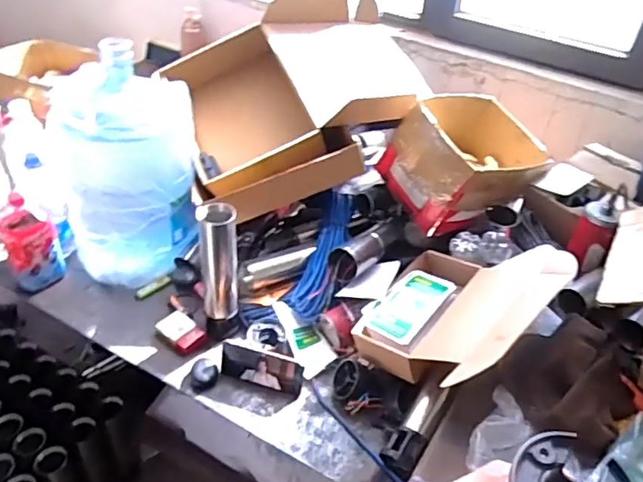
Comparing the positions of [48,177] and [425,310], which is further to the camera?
[48,177]

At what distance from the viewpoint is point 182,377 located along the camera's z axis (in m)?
1.112

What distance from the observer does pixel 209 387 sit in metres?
1.102

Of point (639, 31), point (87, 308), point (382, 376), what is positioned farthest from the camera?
point (639, 31)

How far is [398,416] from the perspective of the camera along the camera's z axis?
39.61 inches

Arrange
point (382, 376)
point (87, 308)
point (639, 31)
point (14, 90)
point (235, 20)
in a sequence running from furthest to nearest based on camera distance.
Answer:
point (235, 20) → point (14, 90) → point (639, 31) → point (87, 308) → point (382, 376)

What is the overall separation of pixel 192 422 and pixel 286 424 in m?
0.585

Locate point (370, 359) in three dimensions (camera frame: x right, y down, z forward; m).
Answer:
(0.093, 0.221, 1.068)

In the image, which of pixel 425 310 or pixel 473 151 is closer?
pixel 425 310

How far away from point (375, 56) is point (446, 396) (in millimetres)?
888

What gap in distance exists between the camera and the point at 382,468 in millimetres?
976

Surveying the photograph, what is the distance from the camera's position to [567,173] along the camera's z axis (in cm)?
130.8

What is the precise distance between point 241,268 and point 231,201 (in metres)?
0.148

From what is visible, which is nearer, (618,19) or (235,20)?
(618,19)

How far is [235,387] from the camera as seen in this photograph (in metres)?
1.108

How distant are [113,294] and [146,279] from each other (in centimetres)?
8.1

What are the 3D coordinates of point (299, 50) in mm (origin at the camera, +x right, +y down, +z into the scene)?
(-54, -465, 1372)

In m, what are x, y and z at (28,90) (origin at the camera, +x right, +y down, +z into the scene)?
(-0.839, -0.432, 1.674)

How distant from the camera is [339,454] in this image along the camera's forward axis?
998 mm

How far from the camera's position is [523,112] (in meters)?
1.607

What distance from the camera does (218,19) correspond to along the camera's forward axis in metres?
1.948

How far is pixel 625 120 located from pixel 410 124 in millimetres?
671

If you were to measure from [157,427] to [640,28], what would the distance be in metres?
1.689
